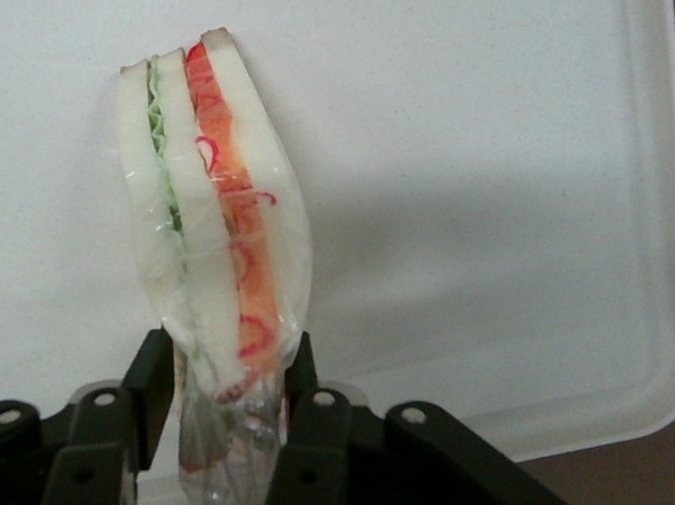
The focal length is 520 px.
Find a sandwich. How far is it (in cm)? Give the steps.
Location: (212, 225)
Edges: (141, 283), (311, 254)
Size in the image = √((311 - 141)² + (283 - 254)²) = 172 px
Real size ≈ 4.8 cm
Distance = focal length × real size / size in the image = 520 × 4.8 / 172 = 14.5 cm
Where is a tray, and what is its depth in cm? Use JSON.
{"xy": [479, 132], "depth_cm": 21.7}
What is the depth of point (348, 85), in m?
0.21
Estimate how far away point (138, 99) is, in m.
0.18
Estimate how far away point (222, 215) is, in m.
0.15
